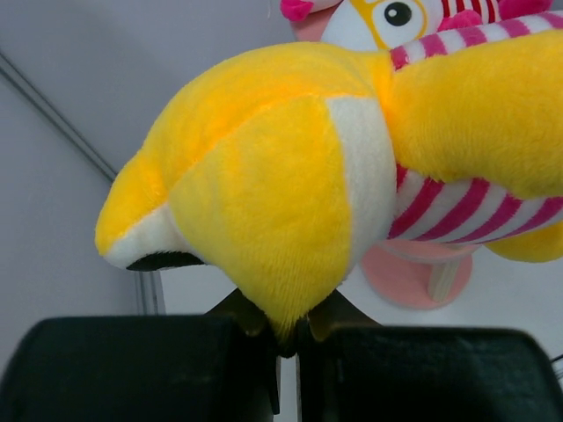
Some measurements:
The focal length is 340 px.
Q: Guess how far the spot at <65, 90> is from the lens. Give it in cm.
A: 69.0 centimetres
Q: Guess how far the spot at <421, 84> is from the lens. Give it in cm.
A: 8.7 centimetres
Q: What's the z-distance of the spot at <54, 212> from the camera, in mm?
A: 599 millimetres
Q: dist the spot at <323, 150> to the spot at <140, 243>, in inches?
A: 2.2 inches
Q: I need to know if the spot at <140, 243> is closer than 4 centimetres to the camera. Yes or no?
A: no
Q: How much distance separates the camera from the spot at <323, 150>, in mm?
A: 70 millimetres
